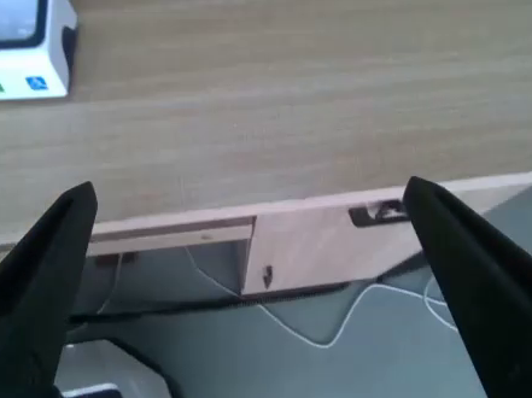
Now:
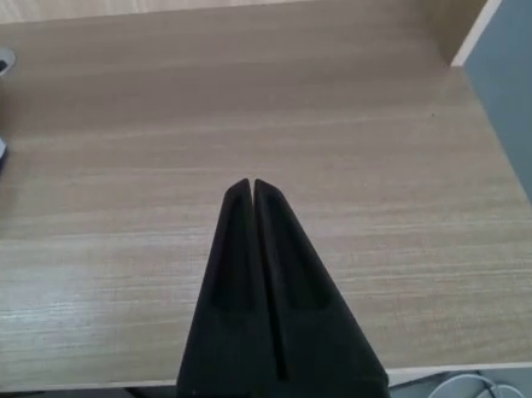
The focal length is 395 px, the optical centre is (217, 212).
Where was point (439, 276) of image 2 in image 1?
[493, 109]
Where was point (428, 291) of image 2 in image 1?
[485, 121]
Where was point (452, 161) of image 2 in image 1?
[498, 13]
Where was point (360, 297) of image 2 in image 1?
[427, 129]
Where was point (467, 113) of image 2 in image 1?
out of view
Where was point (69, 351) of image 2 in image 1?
[178, 188]
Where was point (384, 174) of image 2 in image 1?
[437, 27]
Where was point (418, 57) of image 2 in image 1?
out of view
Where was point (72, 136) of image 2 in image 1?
[139, 8]
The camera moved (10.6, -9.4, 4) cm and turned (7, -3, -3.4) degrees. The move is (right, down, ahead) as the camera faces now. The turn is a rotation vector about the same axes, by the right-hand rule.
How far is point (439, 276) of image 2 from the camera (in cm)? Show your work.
Same point in image 1: (493, 109)
Lens distortion: small
Without the rotation = (493, 109) rotated by (-7, 3, 3.4) degrees = (523, 173)
Disparity in y = 173 - 276 = -103 px
Pixels from centre = 173 - 212 = -39 px
Depth = (focal length * move down - pixels from centre * move ahead) / disparity = (395 * (-9.4) - (-39) * 4) / (-103) = (-3713 - (-156)) / (-103) = -3557 / (-103) = 34.5 cm
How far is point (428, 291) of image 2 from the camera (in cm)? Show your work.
Same point in image 1: (485, 121)
Lens distortion: small
Without the rotation = (485, 121) rotated by (-7, 3, 3.4) degrees = (515, 185)
Disparity in y = 185 - 291 = -106 px
Pixels from centre = 185 - 212 = -27 px
Depth = (focal length * move down - pixels from centre * move ahead) / disparity = (395 * (-9.4) - (-27) * 4) / (-106) = (-3713 - (-108)) / (-106) = -3605 / (-106) = 34.0 cm
